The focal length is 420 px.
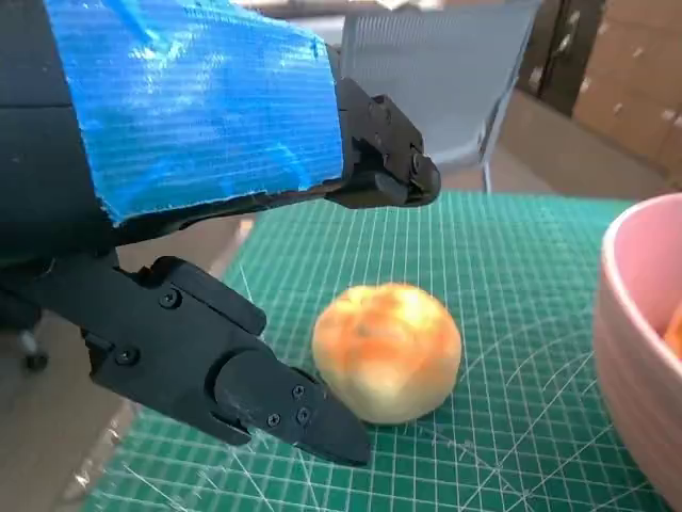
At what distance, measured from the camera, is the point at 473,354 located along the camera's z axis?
0.246 meters

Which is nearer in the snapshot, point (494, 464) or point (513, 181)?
point (494, 464)

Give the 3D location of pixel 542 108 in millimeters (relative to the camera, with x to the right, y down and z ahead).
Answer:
(1332, -985, 2717)

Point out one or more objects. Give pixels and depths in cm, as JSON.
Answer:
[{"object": "roll", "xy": [390, 350], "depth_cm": 19.4}]

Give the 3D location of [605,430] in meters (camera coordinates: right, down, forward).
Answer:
(0.133, 0.085, 0.206)

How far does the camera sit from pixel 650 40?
1.922m

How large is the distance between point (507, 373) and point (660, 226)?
0.107m

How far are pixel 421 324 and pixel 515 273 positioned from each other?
137mm

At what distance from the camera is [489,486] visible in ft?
0.608

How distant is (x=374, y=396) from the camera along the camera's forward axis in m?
0.194

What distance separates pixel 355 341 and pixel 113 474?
0.415 ft

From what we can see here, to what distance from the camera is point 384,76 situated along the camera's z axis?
0.829 m

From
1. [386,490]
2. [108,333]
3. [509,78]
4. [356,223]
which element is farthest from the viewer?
[509,78]

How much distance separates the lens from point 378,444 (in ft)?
0.662

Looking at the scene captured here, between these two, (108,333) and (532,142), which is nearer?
(108,333)

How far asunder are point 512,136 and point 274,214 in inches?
91.08

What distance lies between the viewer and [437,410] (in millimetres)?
216

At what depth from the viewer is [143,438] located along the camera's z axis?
204 mm
